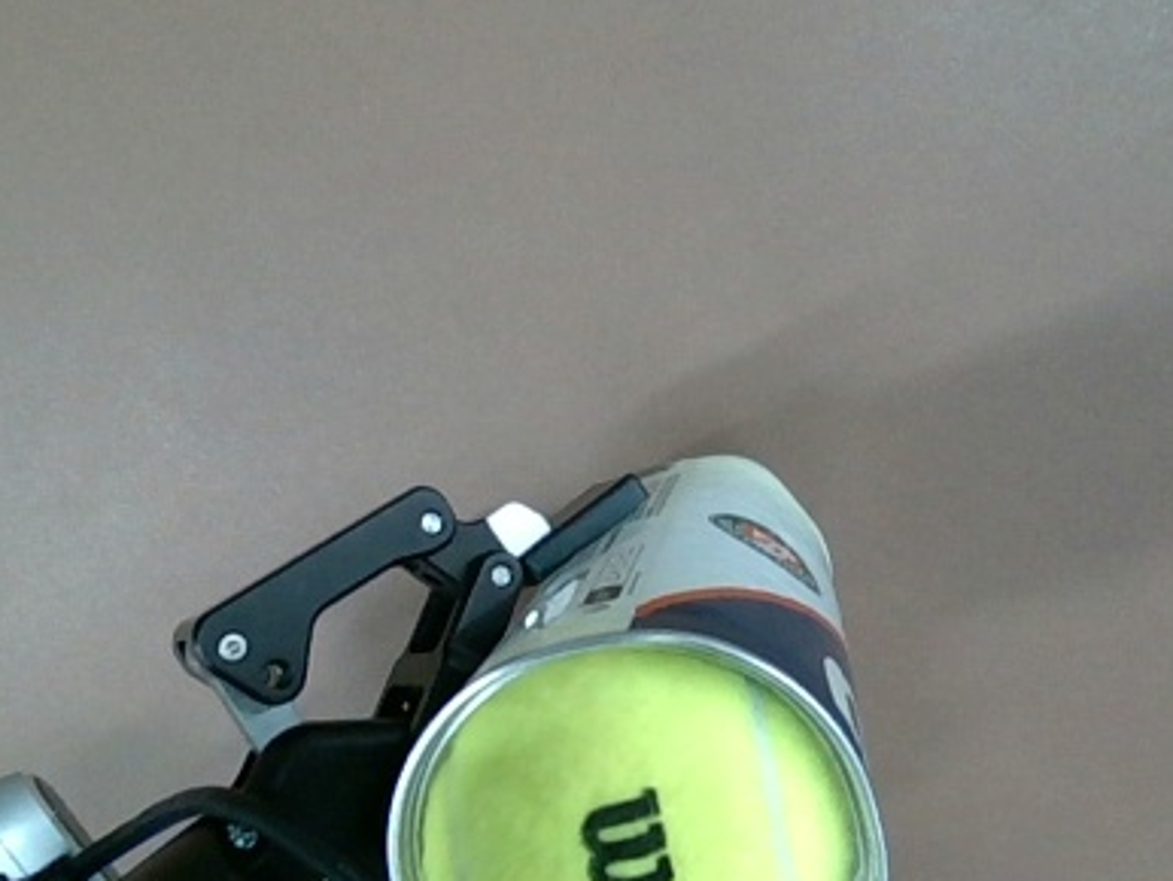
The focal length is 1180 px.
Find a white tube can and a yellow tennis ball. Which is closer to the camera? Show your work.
White tube can: pixel (746, 554), depth ≈ 20.8 cm
Yellow tennis ball: pixel (642, 855), depth ≈ 16.6 cm
Depths: 16.6 < 20.8
Closer to the camera: yellow tennis ball
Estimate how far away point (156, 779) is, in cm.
40.9
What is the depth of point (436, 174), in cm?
35.6
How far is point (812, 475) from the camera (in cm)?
37.0
